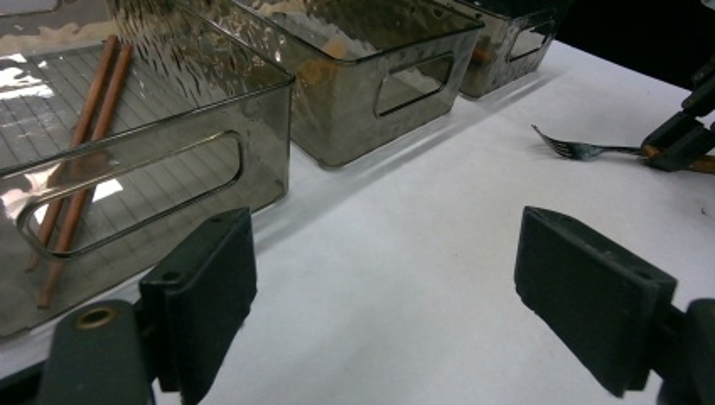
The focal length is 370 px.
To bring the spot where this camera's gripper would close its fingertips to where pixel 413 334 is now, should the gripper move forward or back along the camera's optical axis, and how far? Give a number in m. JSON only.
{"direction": "forward", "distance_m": 0.059}

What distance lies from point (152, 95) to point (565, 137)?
34.9cm

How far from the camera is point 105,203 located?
7.79 inches

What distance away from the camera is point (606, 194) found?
274 millimetres

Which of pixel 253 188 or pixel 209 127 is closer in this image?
pixel 209 127

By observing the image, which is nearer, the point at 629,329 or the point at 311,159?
the point at 629,329

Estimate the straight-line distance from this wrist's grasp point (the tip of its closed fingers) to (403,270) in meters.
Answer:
0.09

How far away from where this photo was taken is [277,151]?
0.20m

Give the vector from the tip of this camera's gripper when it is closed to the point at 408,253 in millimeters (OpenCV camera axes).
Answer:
(20, 21, 94)

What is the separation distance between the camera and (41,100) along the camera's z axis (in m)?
0.26

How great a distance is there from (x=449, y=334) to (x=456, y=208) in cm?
9.0

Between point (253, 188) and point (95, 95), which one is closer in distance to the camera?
point (253, 188)

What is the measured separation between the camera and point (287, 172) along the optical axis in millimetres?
214

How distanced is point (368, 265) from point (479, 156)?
0.476 feet

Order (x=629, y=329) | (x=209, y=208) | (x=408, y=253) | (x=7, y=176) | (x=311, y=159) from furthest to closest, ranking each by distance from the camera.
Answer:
1. (x=311, y=159)
2. (x=408, y=253)
3. (x=209, y=208)
4. (x=7, y=176)
5. (x=629, y=329)

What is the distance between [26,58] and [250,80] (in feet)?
0.75

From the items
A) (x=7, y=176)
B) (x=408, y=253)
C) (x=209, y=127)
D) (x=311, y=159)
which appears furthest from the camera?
(x=311, y=159)

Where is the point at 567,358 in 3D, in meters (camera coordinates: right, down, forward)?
(0.101, 0.075, 0.175)

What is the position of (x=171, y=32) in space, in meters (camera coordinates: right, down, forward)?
(-0.129, -0.117, 0.251)

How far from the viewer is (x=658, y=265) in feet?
0.74

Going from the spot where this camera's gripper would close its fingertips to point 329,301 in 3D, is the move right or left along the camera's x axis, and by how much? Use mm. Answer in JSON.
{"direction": "left", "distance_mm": 23}

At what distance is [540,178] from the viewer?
278 millimetres

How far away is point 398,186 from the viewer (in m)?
0.25

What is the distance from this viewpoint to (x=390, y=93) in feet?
1.10

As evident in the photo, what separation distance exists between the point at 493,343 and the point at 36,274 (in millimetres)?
193

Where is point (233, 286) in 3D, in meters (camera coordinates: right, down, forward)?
(-0.028, 0.019, 0.084)
